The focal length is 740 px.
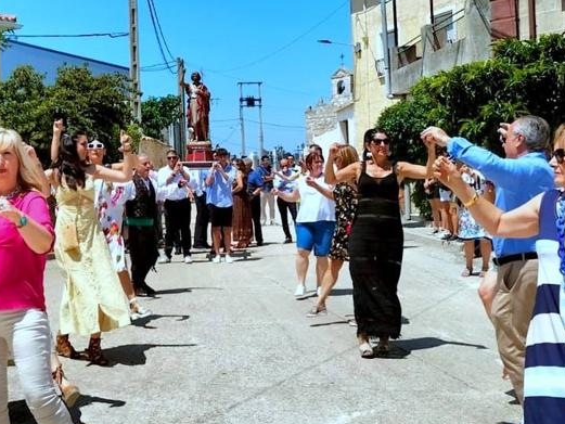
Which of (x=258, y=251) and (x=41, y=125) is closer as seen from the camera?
(x=258, y=251)

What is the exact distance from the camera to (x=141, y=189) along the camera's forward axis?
30.9 ft

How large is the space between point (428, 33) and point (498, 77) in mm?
7329

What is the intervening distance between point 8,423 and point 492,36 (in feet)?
40.4

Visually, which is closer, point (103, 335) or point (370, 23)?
point (103, 335)

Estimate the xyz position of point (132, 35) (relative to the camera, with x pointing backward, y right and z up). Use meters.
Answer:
(-27.24, -5.53, 6.53)

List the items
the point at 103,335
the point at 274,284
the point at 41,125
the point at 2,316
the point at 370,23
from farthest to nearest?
the point at 370,23 > the point at 41,125 > the point at 274,284 > the point at 103,335 > the point at 2,316

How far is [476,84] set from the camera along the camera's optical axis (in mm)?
11716

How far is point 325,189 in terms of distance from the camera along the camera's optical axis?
7870 mm

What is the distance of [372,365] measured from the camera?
596cm

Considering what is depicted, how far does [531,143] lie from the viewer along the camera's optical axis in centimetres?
435

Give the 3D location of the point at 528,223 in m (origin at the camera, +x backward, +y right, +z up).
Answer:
(-3.15, 1.04, -0.05)

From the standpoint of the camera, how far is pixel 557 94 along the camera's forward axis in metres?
11.6

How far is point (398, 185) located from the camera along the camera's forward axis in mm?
6358

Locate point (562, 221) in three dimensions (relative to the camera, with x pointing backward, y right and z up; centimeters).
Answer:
(-284, 107, -4)

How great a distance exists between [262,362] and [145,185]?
162 inches

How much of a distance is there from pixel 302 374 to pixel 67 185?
8.02 feet

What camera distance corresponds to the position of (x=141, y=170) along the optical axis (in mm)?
9413

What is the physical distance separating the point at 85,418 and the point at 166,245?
8907 mm

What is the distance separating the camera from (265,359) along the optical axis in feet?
20.3

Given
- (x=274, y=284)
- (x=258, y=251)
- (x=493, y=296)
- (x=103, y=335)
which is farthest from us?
(x=258, y=251)

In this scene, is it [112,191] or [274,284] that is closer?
[112,191]

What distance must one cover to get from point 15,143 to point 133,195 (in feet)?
16.4
